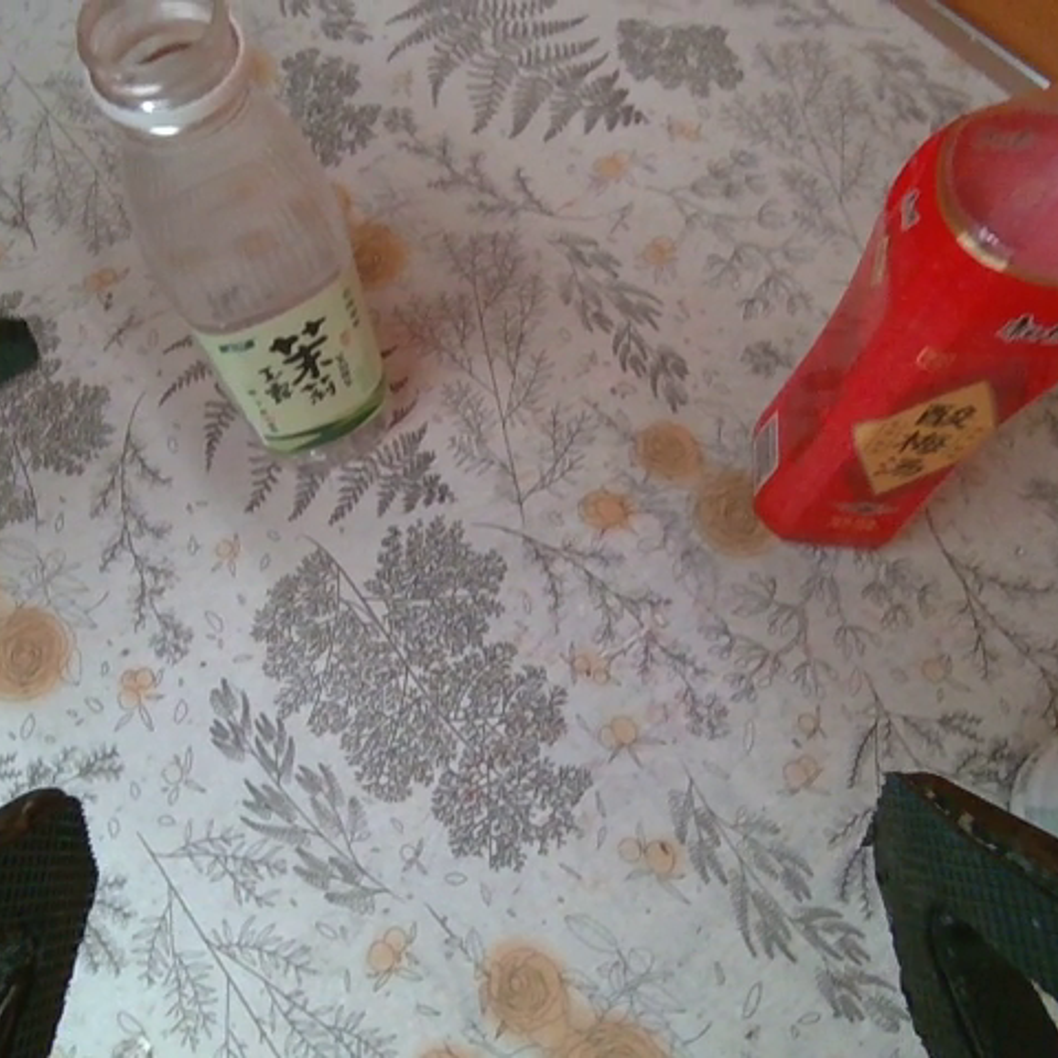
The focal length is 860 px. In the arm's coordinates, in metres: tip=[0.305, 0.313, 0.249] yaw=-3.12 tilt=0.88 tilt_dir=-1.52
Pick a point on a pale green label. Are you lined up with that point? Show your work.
Pale green label: pixel (300, 373)
Spot straight below the gripper: (502, 880)
Error right in the picture ≈ -0.066 m
Error up in the picture ≈ 0.163 m
Picture right, in the arm's axes = (cos(yaw), sin(yaw)) = (cos(-3.12), sin(-3.12)) = (-1.000, -0.022)
Picture up, in the arm's axes = (-sin(yaw), cos(yaw)) = (0.022, -1.000)
Move = error right × picture right + error up × picture up = -0.066 × (-1.000, -0.022) + 0.163 × (0.022, -1.000) = (0.070, -0.162) m
Goal = tip + move = (0.305, 0.313) + (0.070, -0.162) = (0.375, 0.151) m
Length of the move = √(0.070² + (-0.162)²) = 0.176 m
Lined up (within 0.02 m)? 0.176 ≥ 0.02, so no
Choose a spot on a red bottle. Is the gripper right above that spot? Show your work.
Red bottle: pixel (1012, 265)
Spot straight below the gripper: (502, 880)
Error right in the picture ≈ 0.122 m
Error up in the picture ≈ 0.124 m
Picture right, in the arm's axes = (cos(yaw), sin(yaw)) = (cos(-3.12), sin(-3.12)) = (-1.000, -0.022)
Picture up, in the arm's axes = (-sin(yaw), cos(yaw)) = (0.022, -1.000)
Move = error right × picture right + error up × picture up = 0.122 × (-1.000, -0.022) + 0.124 × (0.022, -1.000) = (-0.119, -0.127) m
Goal = tip + move = (0.305, 0.313) + (-0.119, -0.127) = (0.186, 0.186) m
Length of the move = √((-0.119)² + (-0.127)²) = 0.174 m
Lined up (within 0.02 m)? 0.174 ≥ 0.02, so no
